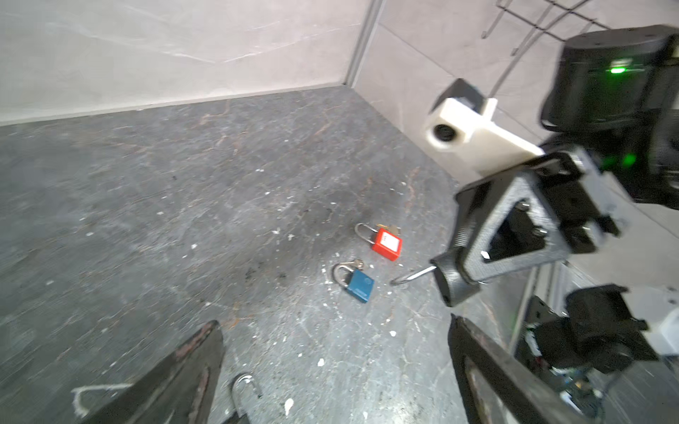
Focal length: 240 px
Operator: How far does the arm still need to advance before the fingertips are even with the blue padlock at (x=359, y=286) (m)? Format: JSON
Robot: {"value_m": 0.202}
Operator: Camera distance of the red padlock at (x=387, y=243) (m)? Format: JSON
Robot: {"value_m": 0.415}
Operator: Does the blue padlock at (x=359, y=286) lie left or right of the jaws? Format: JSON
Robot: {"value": "right"}
